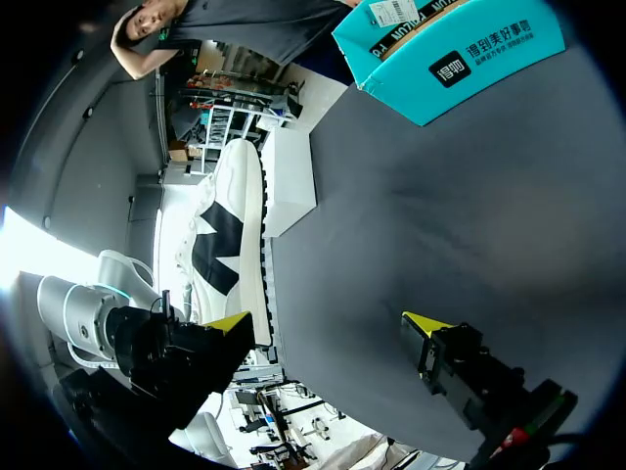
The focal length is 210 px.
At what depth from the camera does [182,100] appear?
6.895 ft

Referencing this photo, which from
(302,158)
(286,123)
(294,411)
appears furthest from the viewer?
(286,123)

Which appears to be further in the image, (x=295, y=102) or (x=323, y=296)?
(x=295, y=102)

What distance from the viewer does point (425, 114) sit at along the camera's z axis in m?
0.278

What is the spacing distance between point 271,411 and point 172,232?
4.350 metres

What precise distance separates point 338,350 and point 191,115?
3661 millimetres

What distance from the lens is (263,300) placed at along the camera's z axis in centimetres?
21.4

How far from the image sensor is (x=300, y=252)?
731 mm

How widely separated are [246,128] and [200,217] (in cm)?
394.1

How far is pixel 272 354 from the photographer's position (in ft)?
3.959

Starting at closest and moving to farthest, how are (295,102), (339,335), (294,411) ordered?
(339,335) → (294,411) → (295,102)

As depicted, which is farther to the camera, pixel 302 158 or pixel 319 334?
pixel 302 158

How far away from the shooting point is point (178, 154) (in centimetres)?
352.4

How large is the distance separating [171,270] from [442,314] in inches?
200.29

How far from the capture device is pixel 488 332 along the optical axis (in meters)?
0.209

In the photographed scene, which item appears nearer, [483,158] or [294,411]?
[483,158]

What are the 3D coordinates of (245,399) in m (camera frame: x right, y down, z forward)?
(-0.889, 1.728, 1.608)

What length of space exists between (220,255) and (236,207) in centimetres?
5.5

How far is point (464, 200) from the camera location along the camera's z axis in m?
0.259

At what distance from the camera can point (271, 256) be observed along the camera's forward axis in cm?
102.7

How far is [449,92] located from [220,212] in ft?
1.233

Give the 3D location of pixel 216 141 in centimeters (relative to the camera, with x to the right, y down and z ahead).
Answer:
(-215.0, -192.6, 322.1)

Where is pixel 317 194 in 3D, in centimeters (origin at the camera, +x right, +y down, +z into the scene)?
(-3.3, -14.7, 63.8)
